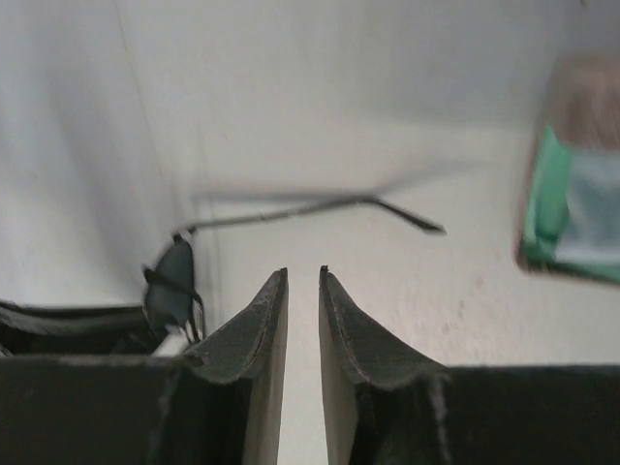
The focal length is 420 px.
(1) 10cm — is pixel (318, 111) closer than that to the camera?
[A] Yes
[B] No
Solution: B
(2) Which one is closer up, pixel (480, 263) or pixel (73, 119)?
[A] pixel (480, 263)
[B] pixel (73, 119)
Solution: A
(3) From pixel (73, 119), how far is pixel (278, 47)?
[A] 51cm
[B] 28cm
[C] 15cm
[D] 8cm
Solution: C
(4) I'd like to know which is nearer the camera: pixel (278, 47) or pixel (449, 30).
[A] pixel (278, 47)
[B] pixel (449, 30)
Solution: B
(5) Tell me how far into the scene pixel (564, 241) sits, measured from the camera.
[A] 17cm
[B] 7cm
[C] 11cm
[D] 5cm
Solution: A
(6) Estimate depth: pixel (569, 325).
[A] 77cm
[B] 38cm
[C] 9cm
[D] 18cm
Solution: D
